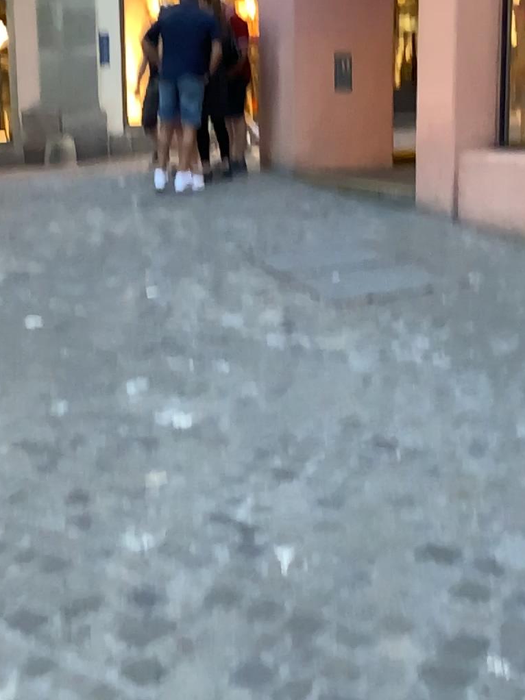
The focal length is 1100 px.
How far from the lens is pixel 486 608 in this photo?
245 centimetres

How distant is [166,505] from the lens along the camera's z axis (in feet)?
10.3

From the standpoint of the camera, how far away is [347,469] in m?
3.29

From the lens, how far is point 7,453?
364 centimetres

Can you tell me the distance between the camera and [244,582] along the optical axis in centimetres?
266

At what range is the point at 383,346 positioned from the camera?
4.62m

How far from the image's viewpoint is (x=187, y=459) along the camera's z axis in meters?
3.47

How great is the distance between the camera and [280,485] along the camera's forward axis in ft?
10.6
